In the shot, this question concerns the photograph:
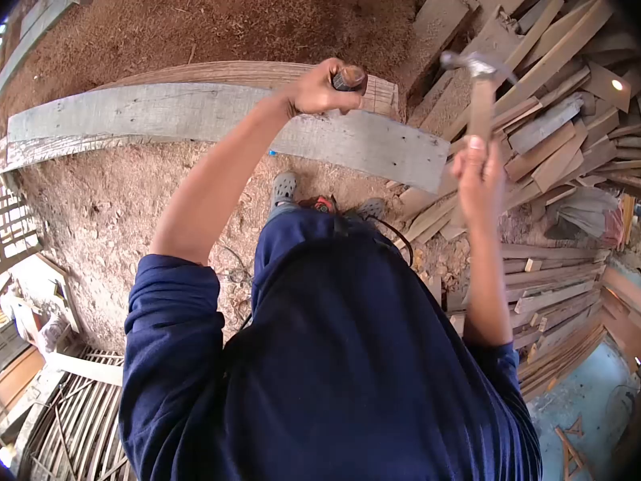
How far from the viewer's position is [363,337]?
0.216 metres

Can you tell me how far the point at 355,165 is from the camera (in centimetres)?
42.6

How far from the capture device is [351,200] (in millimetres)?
1366

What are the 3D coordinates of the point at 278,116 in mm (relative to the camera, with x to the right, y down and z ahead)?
(-53, -159, 285)

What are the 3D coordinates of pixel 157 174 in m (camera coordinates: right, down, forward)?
(-0.943, -0.386, 1.174)

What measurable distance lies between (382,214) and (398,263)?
3.513 feet

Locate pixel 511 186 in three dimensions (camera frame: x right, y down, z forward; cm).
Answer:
(104.7, -29.0, 102.9)

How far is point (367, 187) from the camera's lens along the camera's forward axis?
1.336 m

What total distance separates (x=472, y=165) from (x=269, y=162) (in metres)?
1.094

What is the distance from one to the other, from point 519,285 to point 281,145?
235.6cm

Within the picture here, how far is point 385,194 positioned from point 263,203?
2.249ft

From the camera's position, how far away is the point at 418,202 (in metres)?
1.349

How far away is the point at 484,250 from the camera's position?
28.4cm

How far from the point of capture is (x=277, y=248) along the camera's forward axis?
431 millimetres

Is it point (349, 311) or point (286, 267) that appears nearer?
point (349, 311)

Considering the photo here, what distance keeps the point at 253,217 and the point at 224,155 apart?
3.685 ft

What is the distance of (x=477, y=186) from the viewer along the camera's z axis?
250mm

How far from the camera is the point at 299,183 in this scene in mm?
1288

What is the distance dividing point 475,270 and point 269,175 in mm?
1120
